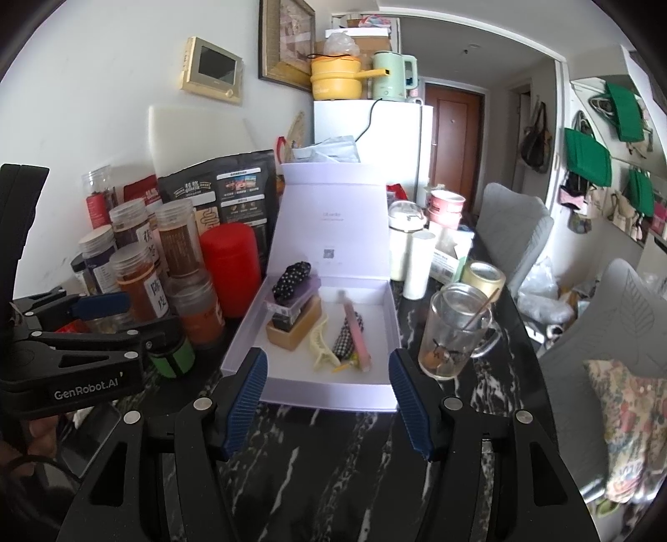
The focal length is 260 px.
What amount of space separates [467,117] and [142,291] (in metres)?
4.139

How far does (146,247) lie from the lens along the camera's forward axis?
260mm

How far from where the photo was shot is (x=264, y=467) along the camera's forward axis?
0.757 ft

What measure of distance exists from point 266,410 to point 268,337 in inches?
4.76

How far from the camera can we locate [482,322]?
0.306m

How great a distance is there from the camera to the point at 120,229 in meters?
0.261

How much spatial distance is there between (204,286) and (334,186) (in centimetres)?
34.2

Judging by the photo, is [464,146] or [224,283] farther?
[464,146]

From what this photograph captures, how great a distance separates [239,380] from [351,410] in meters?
0.246

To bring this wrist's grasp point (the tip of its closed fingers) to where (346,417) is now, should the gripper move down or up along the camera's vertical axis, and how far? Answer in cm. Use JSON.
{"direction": "down", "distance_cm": 13.0}

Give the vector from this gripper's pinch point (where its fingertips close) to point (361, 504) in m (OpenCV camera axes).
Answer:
(0.034, 0.194, 0.065)

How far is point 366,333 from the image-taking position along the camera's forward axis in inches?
16.28

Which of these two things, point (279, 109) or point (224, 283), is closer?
point (224, 283)

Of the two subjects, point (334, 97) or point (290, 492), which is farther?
point (334, 97)

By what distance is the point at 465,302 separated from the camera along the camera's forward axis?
1.064 feet

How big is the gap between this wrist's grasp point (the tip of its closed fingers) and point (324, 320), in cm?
29.6

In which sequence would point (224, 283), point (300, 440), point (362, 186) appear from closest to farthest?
1. point (300, 440)
2. point (224, 283)
3. point (362, 186)

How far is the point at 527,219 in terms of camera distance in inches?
22.10

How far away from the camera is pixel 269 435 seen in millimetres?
266

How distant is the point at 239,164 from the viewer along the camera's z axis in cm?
43.3

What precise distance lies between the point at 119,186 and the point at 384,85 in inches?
40.23

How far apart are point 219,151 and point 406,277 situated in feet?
1.784

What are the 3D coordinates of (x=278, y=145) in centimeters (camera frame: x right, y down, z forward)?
(-18.9, -53.3, 86.7)

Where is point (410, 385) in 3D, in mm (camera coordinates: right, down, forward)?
(33, 40, 93)

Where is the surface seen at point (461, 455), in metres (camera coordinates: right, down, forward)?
(0.039, 0.049, 0.055)

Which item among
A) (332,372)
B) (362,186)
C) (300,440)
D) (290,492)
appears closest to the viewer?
(290,492)

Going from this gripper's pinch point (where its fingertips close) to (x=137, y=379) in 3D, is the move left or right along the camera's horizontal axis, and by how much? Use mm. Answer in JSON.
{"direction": "left", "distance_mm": 89}
